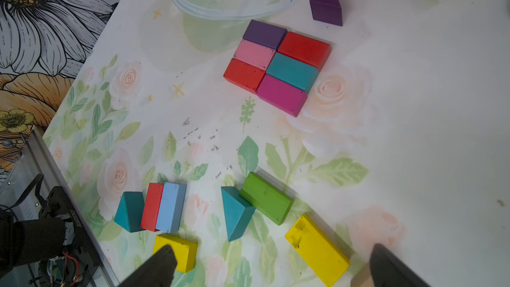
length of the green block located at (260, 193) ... 6 cm
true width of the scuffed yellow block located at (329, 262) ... 3 cm
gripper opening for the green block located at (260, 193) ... 3 cm
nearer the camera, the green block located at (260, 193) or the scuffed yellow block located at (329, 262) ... the scuffed yellow block
